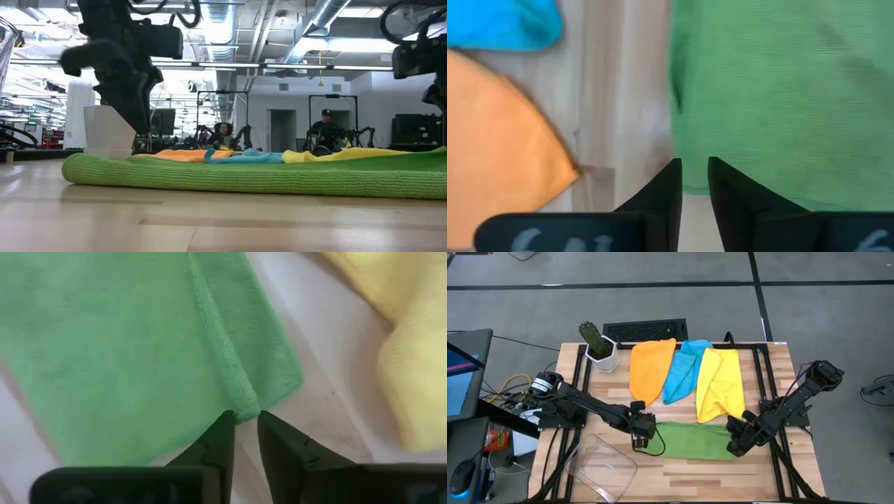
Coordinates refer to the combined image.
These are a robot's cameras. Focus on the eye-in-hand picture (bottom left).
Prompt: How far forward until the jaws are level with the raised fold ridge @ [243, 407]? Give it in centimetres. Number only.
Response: 3.0

